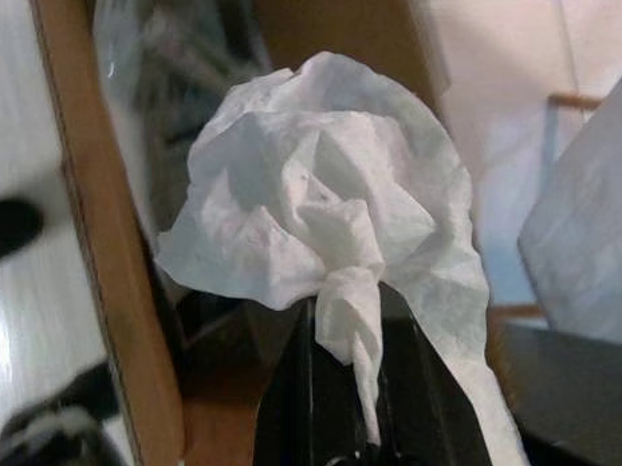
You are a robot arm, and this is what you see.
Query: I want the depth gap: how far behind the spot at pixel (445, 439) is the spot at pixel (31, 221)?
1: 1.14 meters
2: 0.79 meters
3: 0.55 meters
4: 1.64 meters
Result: 3: 0.55 meters
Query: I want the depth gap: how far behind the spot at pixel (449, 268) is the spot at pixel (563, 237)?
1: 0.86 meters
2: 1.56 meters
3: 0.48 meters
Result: 3: 0.48 meters
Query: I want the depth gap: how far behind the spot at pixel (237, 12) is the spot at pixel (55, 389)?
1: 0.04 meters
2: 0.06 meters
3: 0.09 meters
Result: 3: 0.09 meters
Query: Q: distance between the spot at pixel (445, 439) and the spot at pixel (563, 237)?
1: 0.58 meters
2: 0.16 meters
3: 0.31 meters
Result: 1: 0.58 meters
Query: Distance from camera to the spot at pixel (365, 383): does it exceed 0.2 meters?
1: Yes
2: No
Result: 2: No
